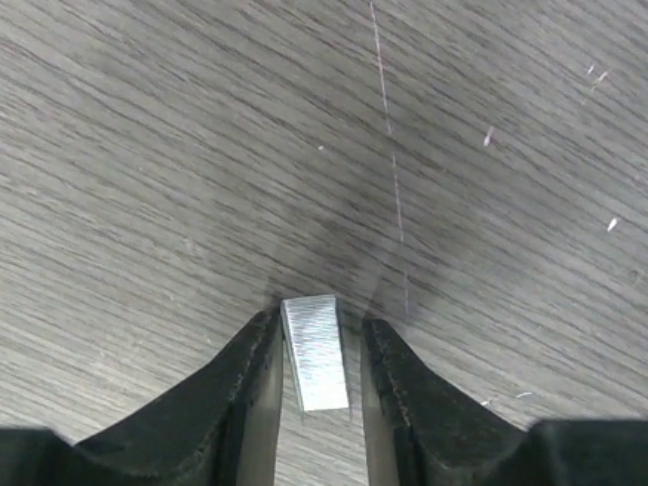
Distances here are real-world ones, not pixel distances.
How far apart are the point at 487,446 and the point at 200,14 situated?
0.289 feet

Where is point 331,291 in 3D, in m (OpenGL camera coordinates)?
(0.002, -0.011, -0.145)

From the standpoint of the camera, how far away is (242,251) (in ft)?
0.460

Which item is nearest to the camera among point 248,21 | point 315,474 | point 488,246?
point 248,21

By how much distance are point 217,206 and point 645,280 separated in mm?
96

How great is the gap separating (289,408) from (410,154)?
0.073 meters

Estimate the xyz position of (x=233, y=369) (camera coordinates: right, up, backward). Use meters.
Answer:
(-0.015, -0.021, -0.107)

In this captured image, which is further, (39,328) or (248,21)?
(39,328)

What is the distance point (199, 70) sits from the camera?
12.1 cm

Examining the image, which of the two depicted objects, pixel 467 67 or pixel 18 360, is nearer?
pixel 467 67

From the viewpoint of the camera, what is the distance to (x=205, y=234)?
0.138 meters

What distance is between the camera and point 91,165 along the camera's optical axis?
13.1cm

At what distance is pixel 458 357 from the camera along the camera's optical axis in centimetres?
15.3

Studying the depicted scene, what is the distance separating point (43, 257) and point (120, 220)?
21 mm

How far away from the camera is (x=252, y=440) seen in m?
0.104

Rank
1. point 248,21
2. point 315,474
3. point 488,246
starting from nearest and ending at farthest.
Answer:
point 248,21
point 488,246
point 315,474

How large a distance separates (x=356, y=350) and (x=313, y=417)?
0.024 m

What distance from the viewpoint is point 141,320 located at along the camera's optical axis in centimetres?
15.0

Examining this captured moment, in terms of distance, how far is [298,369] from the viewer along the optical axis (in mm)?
154

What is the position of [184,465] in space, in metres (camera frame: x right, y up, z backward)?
(-0.013, -0.021, -0.061)

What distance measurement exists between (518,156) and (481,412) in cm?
6.0

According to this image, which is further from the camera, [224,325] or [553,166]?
[224,325]

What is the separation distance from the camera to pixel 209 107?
0.409 feet
